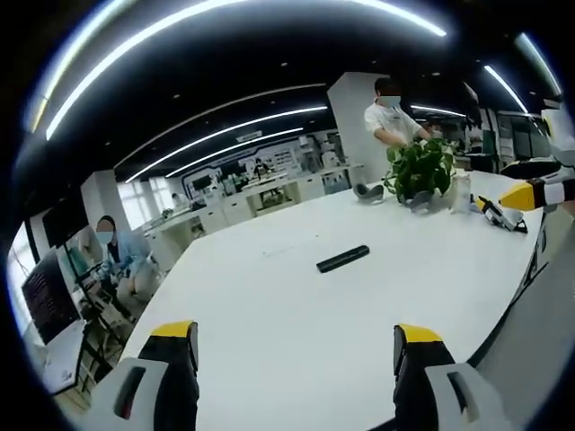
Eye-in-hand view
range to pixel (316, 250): 59.4cm.
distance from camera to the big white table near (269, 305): 40.3cm.
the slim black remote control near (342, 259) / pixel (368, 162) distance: 256.2cm.
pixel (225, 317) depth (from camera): 39.3cm.
